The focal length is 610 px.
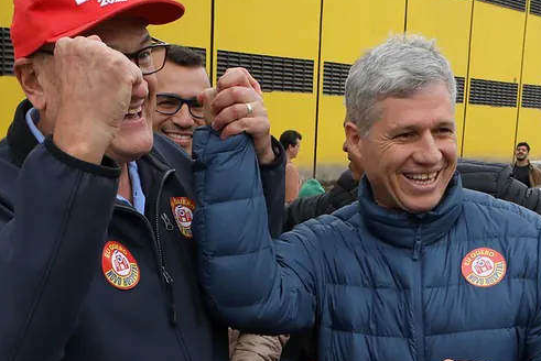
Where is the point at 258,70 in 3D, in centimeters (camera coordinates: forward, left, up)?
(1120, 22, 204)

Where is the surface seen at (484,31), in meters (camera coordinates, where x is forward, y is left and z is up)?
(15.79, -5.66, 3.95)

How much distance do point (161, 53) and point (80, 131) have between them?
52 cm

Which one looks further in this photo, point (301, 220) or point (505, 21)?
point (505, 21)

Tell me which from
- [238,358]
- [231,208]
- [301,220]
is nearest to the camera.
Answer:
[231,208]

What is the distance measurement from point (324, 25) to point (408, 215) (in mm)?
11282

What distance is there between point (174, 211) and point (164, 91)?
4.41 ft

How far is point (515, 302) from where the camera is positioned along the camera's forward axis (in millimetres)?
1428

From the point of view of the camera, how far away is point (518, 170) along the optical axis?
8.42 meters

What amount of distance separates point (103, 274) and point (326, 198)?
7.01 ft

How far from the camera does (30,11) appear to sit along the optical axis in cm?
123

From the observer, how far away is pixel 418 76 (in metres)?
1.41

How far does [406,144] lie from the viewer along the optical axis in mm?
1446

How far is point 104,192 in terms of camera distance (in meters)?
0.98

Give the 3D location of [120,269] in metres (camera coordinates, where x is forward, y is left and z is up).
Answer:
(1.23, 0.30, -0.18)

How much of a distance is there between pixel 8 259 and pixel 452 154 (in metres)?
1.02

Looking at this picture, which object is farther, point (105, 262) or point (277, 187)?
point (277, 187)

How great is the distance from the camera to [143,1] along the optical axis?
1264mm

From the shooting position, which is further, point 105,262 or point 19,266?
point 105,262

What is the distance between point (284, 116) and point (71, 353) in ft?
35.3

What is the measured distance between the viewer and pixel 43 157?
3.16 feet

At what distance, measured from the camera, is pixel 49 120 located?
1.29 meters

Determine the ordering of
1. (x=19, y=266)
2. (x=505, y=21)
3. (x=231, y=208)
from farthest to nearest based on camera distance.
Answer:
(x=505, y=21), (x=231, y=208), (x=19, y=266)
